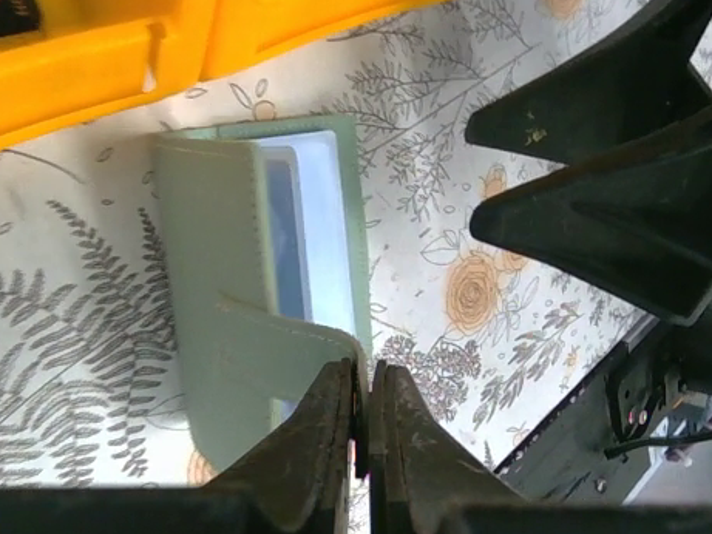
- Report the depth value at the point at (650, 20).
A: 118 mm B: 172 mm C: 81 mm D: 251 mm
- D
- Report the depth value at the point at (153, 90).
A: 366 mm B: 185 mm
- B
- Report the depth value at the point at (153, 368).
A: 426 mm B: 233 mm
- B
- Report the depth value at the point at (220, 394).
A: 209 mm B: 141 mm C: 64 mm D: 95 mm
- A
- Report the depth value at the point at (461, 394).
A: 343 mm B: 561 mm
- A
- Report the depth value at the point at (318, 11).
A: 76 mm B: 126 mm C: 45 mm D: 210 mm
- D
